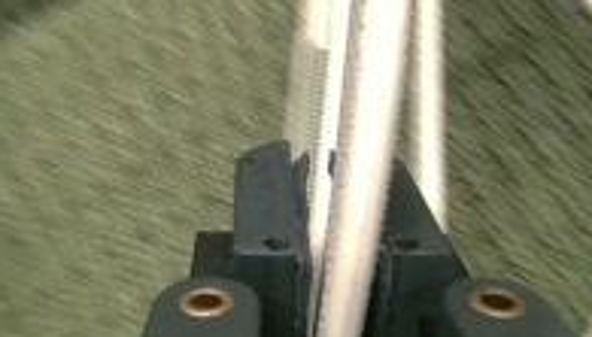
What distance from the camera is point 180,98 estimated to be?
0.833ft

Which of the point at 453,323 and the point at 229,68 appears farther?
the point at 229,68

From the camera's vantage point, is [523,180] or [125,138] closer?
[523,180]

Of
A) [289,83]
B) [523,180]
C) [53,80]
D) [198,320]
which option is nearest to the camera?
[198,320]

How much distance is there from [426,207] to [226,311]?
34 mm

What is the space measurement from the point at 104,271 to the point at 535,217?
0.141 m

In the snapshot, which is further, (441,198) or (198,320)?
(441,198)

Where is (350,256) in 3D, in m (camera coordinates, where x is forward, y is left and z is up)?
(0.075, -0.006, -0.010)

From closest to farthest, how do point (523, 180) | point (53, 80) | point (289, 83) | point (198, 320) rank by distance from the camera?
1. point (198, 320)
2. point (523, 180)
3. point (289, 83)
4. point (53, 80)

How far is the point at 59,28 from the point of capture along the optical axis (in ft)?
0.941

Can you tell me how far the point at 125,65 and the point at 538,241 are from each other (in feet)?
0.558

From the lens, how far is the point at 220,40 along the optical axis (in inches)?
10.41

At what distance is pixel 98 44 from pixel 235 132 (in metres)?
0.082

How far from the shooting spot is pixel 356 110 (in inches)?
2.80

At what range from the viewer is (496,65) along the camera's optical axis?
0.769 feet

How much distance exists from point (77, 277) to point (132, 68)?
3.55 inches

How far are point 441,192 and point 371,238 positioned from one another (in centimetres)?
14.6

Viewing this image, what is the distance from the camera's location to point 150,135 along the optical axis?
24.9cm

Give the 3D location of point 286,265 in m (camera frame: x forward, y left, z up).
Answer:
(0.079, 0.001, -0.012)

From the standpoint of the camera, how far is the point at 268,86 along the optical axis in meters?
0.249

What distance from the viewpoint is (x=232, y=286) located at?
2.98 inches

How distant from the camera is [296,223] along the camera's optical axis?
87 millimetres

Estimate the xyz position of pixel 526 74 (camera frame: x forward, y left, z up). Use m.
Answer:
(0.230, -0.078, 0.032)
